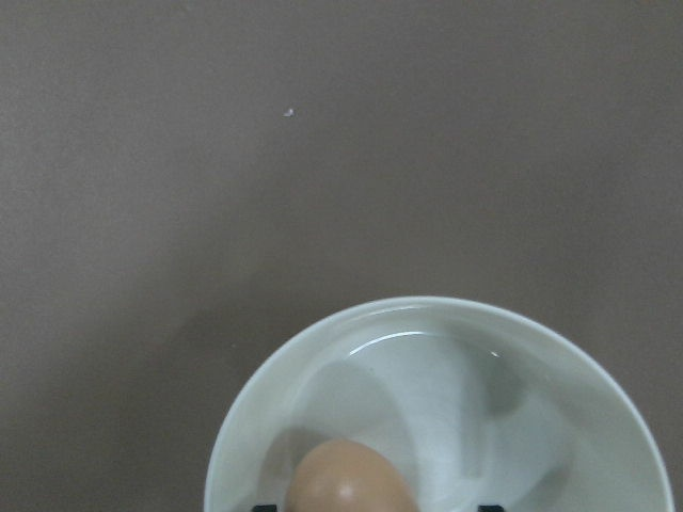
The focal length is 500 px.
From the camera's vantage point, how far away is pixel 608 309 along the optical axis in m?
0.165

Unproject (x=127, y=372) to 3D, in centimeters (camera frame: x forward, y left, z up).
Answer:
(18.2, 7.9, -4.2)

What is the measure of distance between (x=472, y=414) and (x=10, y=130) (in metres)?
0.196

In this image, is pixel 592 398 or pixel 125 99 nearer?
pixel 592 398

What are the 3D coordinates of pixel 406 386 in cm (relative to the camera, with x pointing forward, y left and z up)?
(16.4, -2.1, -4.3)

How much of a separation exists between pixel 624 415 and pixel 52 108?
0.219m

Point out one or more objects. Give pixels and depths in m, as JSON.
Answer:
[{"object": "egg", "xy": [353, 481], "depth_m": 0.151}]

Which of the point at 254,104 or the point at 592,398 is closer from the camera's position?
the point at 592,398

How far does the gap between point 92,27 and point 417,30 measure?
0.118 metres

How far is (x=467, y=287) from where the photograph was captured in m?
0.170

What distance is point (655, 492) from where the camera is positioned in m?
0.137

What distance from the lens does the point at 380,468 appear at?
0.516 ft

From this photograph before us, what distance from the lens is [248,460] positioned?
0.156 metres

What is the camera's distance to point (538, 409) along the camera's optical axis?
0.157 meters

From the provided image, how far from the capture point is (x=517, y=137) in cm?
16.6

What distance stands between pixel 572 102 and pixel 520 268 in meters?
0.057

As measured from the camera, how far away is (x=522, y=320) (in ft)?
0.502
